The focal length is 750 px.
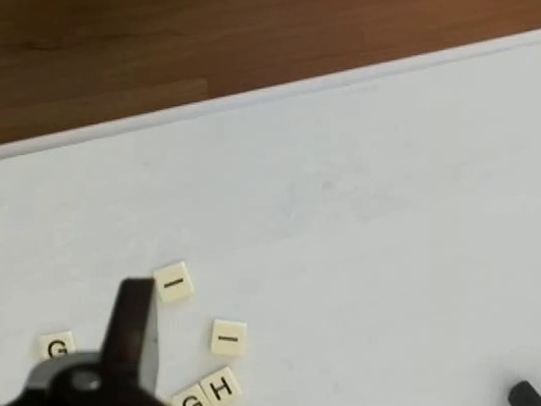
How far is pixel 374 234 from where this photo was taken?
0.41m

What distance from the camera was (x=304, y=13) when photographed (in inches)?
40.41

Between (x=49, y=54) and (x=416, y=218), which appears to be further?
(x=49, y=54)

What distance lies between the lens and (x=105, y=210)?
0.40 metres

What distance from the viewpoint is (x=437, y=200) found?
412mm

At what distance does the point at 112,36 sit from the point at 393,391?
73.8 cm

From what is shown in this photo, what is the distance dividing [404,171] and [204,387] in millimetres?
162

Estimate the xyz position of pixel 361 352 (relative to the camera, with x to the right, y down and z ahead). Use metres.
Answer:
(0.050, 0.084, 0.423)

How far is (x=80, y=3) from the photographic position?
3.303ft

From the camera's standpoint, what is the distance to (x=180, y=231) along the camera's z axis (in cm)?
40.1

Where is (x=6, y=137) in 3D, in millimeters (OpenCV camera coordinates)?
(-376, -94, 1041)

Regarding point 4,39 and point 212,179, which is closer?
point 212,179

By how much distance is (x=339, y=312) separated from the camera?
41.8 centimetres

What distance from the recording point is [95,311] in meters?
0.40

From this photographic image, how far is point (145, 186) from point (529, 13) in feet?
2.66

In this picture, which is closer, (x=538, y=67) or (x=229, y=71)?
(x=538, y=67)

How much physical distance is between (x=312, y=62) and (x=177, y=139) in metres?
0.68

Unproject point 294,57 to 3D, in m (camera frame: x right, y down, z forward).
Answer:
(0.032, -0.200, 1.038)

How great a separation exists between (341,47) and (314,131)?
0.67 meters

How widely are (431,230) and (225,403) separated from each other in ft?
0.49

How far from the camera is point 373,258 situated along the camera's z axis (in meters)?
0.41
